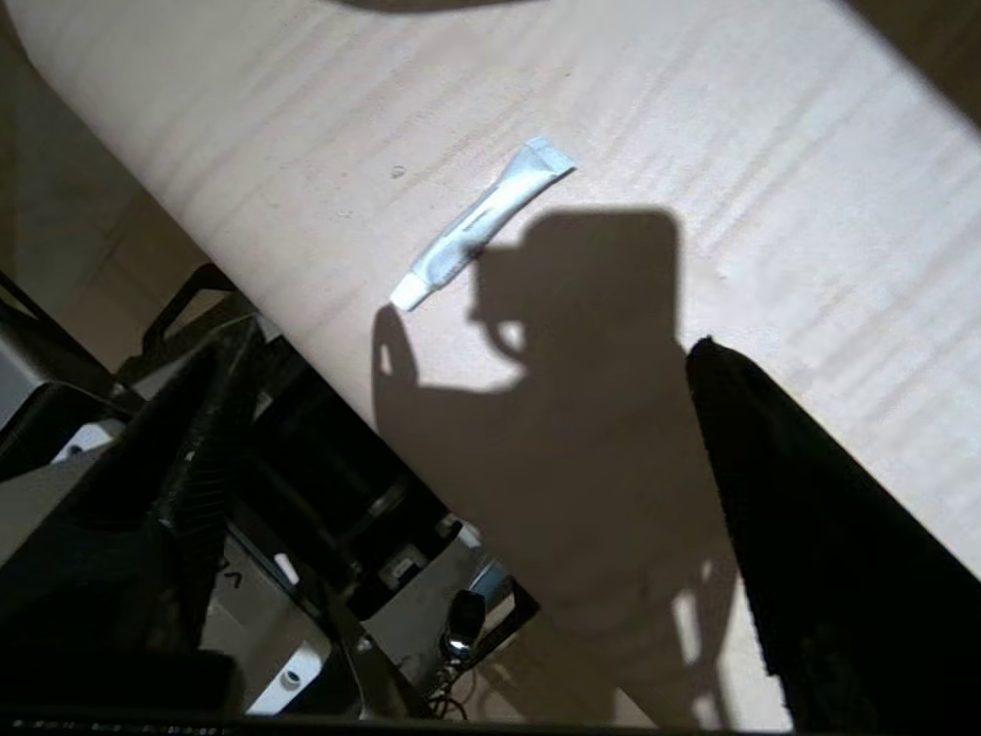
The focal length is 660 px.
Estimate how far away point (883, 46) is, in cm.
19.5
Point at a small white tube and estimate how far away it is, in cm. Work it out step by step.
Pixel: (540, 165)
Edge pixels: (390, 300), (558, 149)
Size in pixels = sqrt((558 - 390)^2 + (300 - 149)^2) = 226 px
Physical size ≈ 7.7 cm
Distance = focal length * physical size / size in pixels = 660 * 7.7 / 226 = 22.5 cm
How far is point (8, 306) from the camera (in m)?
0.402
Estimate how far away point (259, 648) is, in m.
0.342
